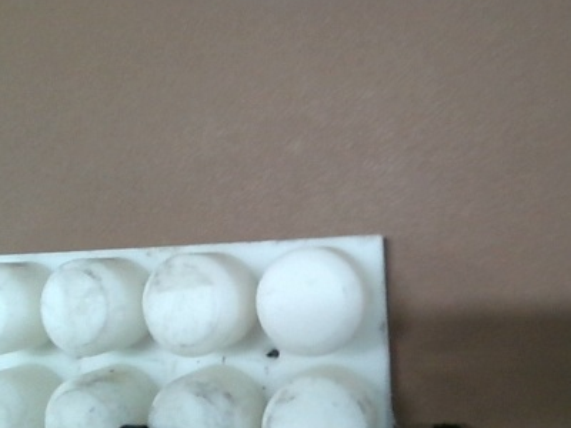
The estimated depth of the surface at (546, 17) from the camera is 0.140 m.
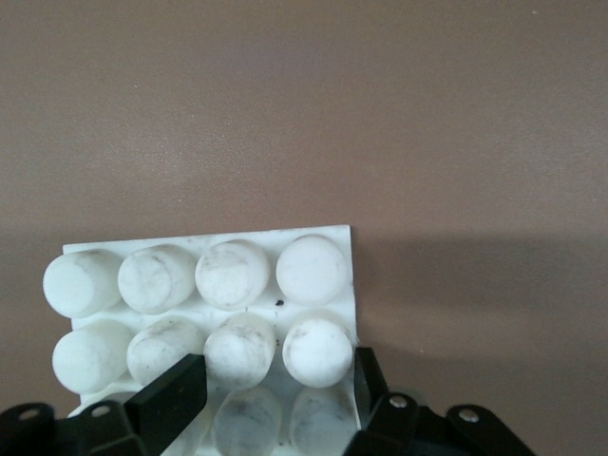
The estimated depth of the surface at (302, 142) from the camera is 0.157 m.
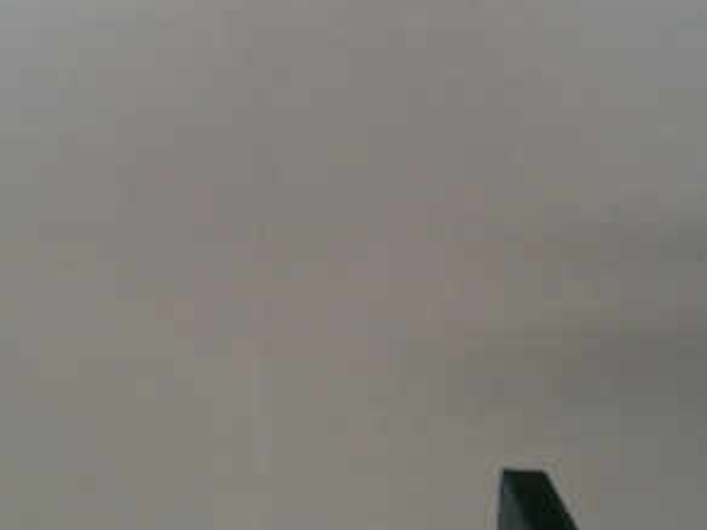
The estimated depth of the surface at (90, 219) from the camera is 0.585 m.
